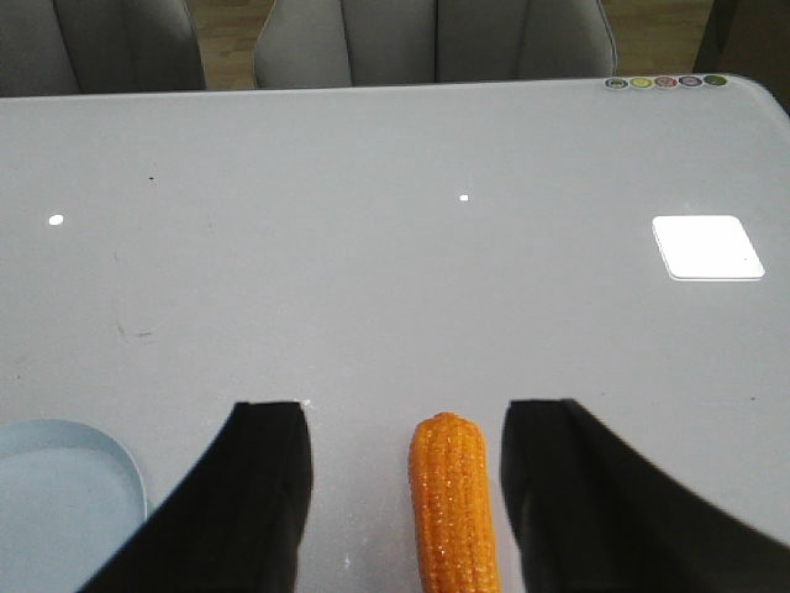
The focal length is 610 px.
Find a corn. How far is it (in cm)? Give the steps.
Position in the image: (456, 500)
Endpoints: (413, 508), (491, 500)
Apparent size = √((491 - 413)² + (508 - 500)²) = 78 px
Real size ≈ 4.3 cm
Depth = focal length × real size / apparent size = 610 × 4.3 / 78 = 33.6 cm
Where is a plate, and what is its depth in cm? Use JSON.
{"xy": [62, 496], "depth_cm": 39.0}
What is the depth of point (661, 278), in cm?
49.9
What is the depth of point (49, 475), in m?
0.40
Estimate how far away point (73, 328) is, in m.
0.49
